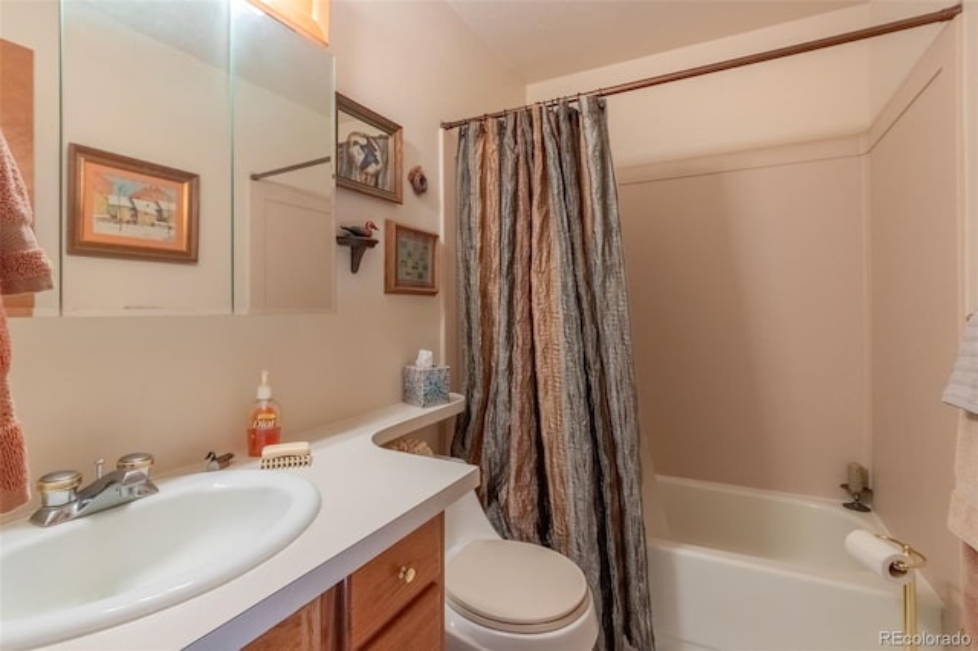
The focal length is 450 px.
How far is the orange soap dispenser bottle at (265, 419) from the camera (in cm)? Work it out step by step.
Endpoints: (261, 372), (260, 456)
True span ≈ 19.5 cm
Span in the image = √((261 − 260)² + (456 − 372)²) = 84 px
Depth = focal length × true span / span in the image = 450 × 19.5 / 84 = 104.5 cm
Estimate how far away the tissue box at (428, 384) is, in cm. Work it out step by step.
Endpoints: (402, 386), (449, 386)
True span ≈ 16.2 cm
Span in the image = 449 − 402 = 47 px
Depth = focal length × true span / span in the image = 450 × 16.2 / 47 = 155.1 cm
